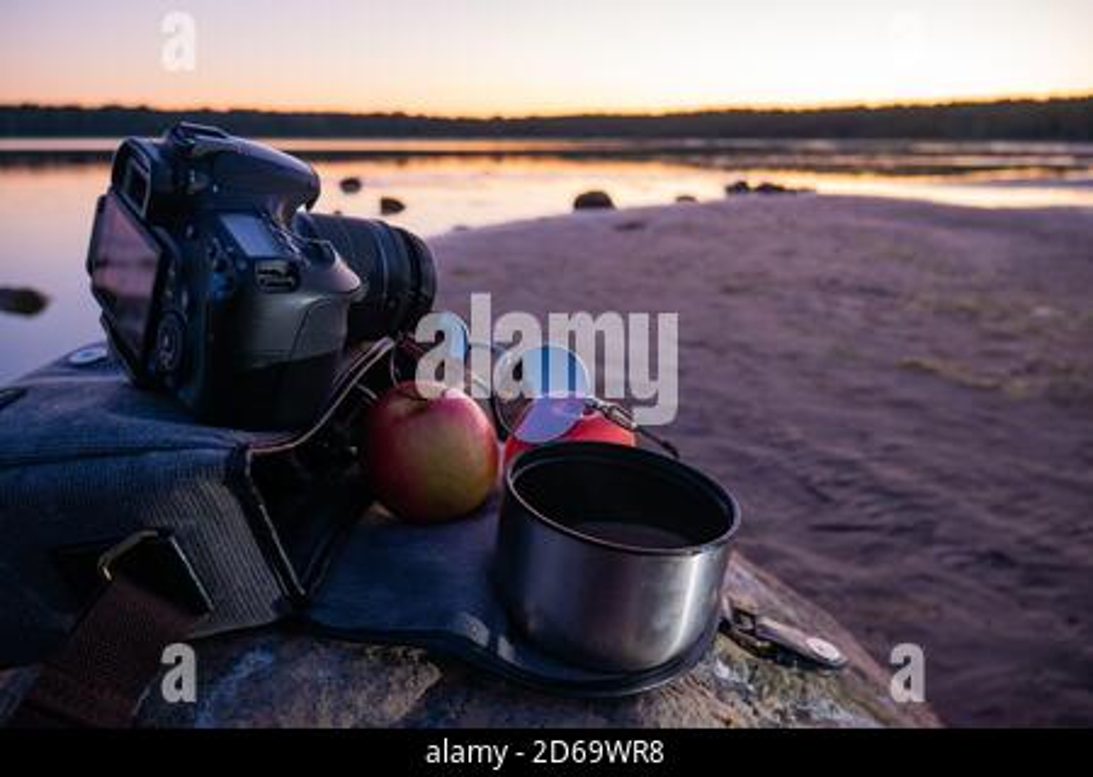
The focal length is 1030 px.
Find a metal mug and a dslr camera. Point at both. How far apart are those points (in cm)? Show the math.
Metal mug: pixel (613, 552), depth: about 35.5 cm
Dslr camera: pixel (244, 278), depth: about 38.7 cm
Offset in the image plane: about 16.9 cm
Depth offset = 38.7 - 35.5 = 3.2 cm
Total distance = sqrt(offset in the image plane^2 + depth offset^2) = sqrt(16.9^2 + 3.2^2) = 17.2 cm
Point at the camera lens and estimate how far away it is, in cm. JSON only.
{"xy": [380, 273], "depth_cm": 51.2}
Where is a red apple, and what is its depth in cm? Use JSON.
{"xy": [431, 452], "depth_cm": 46.1}
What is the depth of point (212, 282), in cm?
39.3
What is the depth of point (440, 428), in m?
0.46
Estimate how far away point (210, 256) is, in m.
0.40
